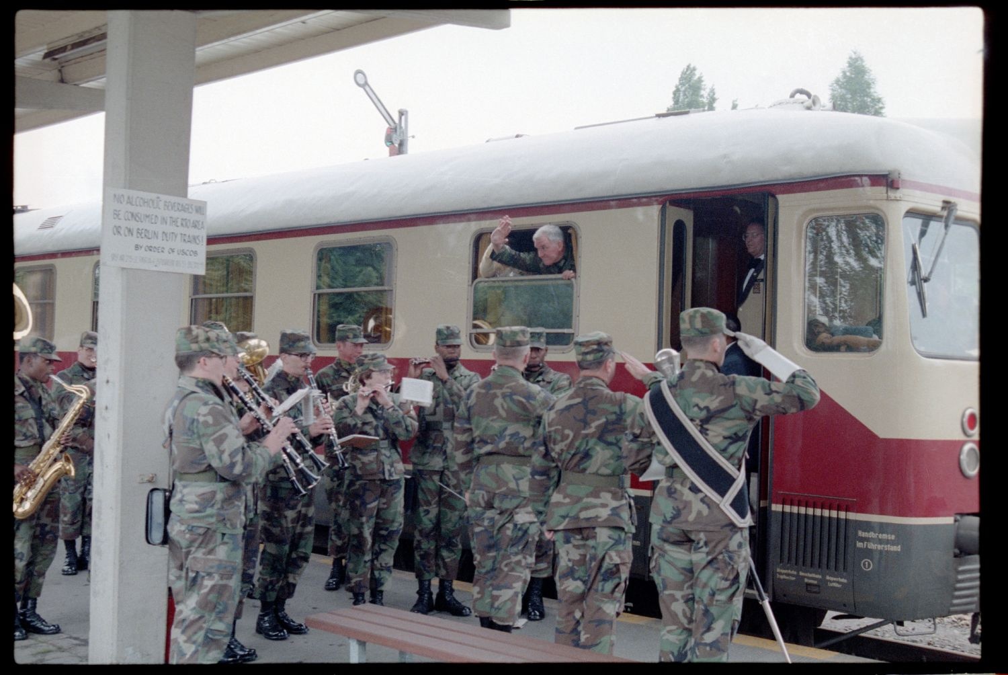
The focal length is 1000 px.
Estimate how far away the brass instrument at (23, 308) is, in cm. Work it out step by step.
Opposite edges: (17, 285), (18, 340)
Actual size ≈ 33.1 cm
Apparent size = √((18 - 17)² + (340 - 285)²) = 55 px
Distance = focal length · actual size / apparent size = 1000 · 33.1 / 55 = 601.8 cm
